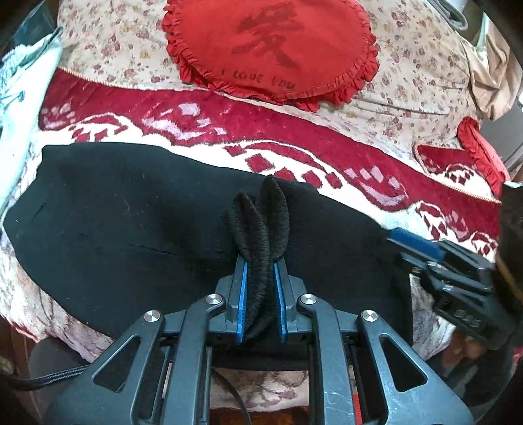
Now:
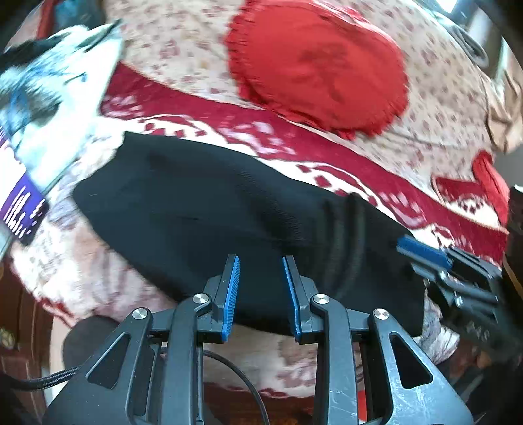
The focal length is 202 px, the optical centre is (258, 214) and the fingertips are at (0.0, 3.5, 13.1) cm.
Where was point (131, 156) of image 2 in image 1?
[50, 173]
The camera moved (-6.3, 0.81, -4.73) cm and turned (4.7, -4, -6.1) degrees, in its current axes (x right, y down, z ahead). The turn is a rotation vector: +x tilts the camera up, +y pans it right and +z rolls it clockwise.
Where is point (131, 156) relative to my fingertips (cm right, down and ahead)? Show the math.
Same point in image 1: (50, 173)
Lens distortion: too large to triangulate
Depth ~ 17.8 cm
Right of the camera ~ -13.6 cm
Down from the camera ~ -6.1 cm
Offset = (right, down, depth) - fingertips = (-13.6, -6.1, 17.8) - (0.0, 3.5, 13.1) = (-13.6, -9.6, 4.7) cm
If I closed now, would that point be between the fingertips? no
